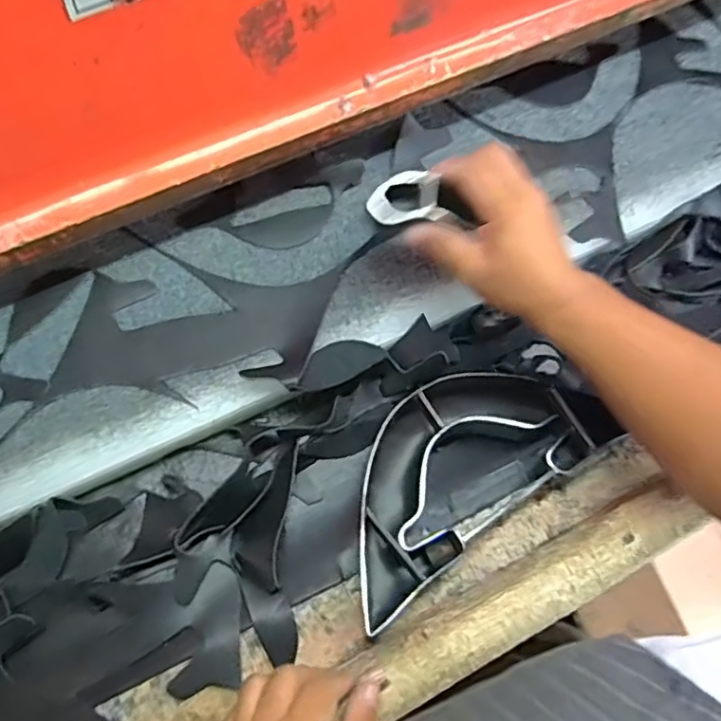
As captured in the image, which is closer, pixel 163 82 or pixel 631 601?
pixel 163 82

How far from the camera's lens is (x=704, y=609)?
136.4 centimetres

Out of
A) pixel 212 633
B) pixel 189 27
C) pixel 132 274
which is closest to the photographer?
pixel 189 27

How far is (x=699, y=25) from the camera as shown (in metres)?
0.66

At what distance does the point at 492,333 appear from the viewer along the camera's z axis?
545 mm

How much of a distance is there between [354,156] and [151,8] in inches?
9.24

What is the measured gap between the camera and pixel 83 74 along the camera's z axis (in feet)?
1.18

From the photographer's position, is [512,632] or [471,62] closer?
[512,632]

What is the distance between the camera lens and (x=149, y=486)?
46.4cm

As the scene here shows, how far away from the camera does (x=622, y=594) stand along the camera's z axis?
142.2 centimetres

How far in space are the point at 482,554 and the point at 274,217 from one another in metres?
0.31

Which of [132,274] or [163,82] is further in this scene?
[132,274]

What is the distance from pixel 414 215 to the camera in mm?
440

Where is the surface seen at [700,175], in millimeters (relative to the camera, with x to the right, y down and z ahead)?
(305, -166, 602)

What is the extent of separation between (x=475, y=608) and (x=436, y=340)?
20.3 centimetres

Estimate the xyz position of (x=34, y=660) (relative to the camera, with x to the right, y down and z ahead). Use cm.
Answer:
(-22.1, 20.3, 40.3)

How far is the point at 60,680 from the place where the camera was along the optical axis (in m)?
0.40

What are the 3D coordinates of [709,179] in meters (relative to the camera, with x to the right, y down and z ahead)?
(0.313, -0.162, 0.602)

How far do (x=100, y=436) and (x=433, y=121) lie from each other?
1.278 ft

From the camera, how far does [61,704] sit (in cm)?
39.1

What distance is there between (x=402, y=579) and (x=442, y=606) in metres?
0.03

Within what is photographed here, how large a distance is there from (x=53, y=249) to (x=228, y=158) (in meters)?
0.14

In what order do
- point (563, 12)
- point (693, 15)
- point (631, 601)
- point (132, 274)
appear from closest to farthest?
point (132, 274)
point (563, 12)
point (693, 15)
point (631, 601)
